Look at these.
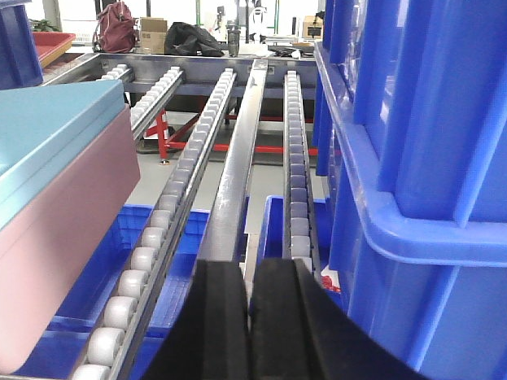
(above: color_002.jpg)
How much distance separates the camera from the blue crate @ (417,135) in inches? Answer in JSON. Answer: {"value_in": 7.6}
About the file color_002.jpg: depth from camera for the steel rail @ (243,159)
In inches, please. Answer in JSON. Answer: {"value_in": 22.7}
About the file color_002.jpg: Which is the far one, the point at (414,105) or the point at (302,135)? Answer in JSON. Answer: {"value": "point at (302,135)"}
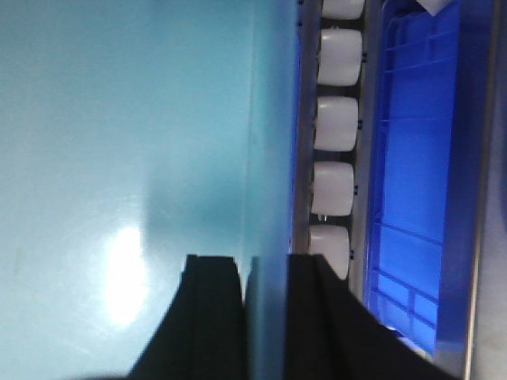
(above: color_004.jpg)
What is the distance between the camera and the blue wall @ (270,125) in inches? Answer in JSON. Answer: {"value_in": 3.8}
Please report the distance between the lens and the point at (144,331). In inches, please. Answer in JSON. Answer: {"value_in": 8.5}
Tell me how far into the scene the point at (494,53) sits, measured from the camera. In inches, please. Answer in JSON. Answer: {"value_in": 7.4}
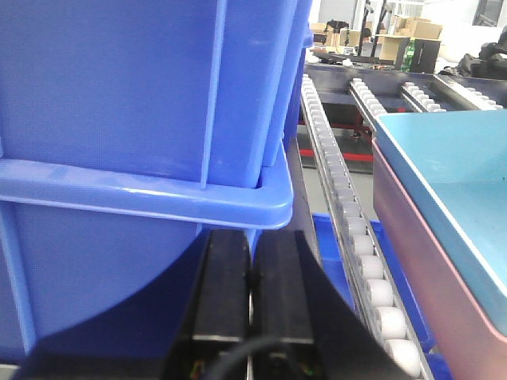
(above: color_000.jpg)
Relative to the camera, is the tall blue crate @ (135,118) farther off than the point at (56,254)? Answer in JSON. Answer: {"value": false}
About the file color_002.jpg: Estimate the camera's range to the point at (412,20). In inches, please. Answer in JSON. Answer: {"value_in": 7.5}
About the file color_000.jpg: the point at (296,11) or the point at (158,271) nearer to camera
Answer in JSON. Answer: {"value": "point at (296,11)"}
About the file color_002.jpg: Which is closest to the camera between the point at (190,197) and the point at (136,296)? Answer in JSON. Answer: {"value": "point at (136,296)"}
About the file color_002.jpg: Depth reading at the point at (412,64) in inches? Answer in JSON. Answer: {"value_in": 7.7}
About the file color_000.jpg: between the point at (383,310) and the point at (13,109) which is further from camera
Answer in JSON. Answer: {"value": "point at (383,310)"}
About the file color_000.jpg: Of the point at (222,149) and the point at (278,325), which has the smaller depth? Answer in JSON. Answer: {"value": "point at (278,325)"}
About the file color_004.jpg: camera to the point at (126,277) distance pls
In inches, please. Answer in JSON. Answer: {"value_in": 8.2}
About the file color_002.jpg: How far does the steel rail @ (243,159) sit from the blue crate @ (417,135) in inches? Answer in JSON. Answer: {"value_in": 15.6}
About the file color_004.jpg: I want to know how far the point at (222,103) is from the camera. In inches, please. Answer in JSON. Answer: {"value_in": 8.3}
